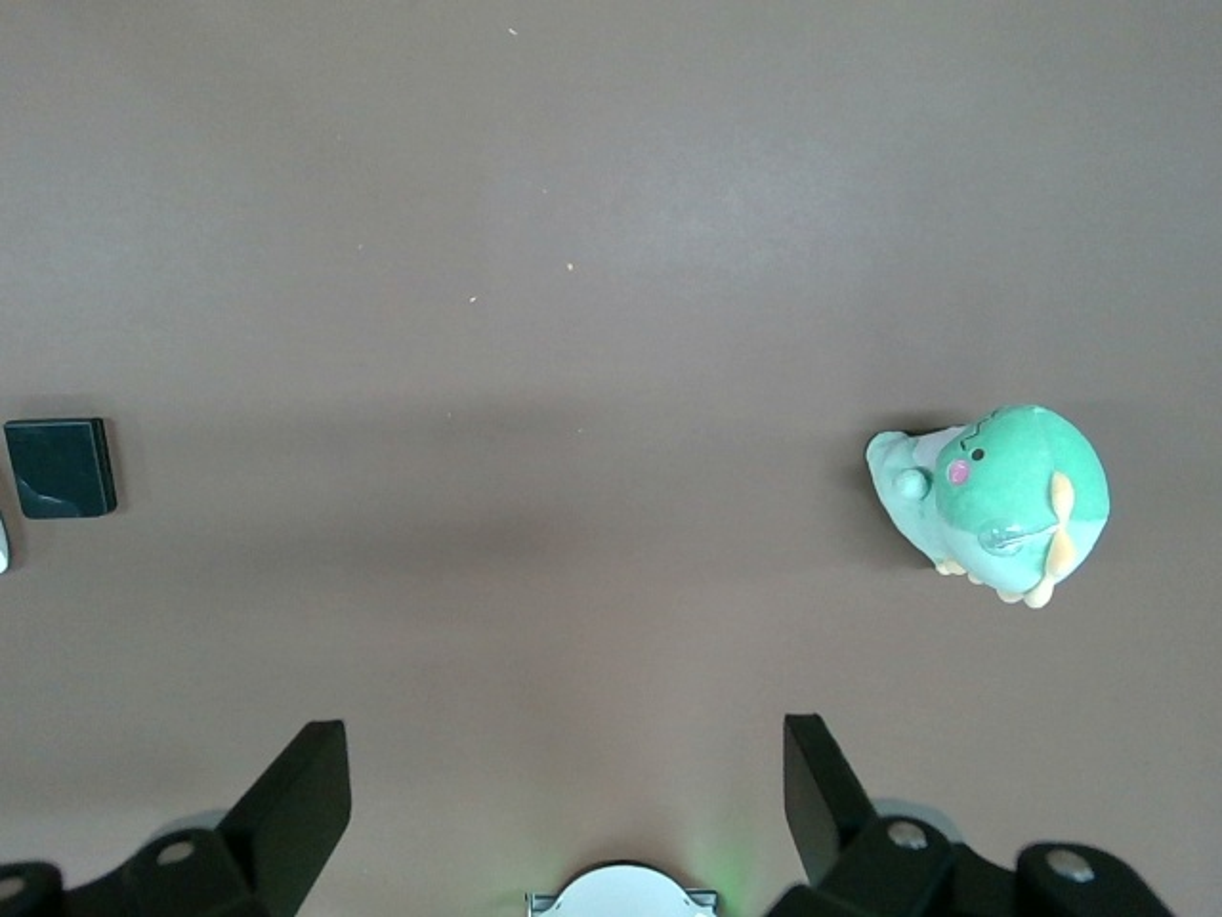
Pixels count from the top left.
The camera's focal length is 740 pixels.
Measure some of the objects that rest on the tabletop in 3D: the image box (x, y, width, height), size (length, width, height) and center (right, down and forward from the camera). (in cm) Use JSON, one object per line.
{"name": "turquoise plush toy", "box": [867, 405, 242, 203], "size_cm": [12.7, 9.1, 18.5], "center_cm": [25.9, 1.8, 53.9]}

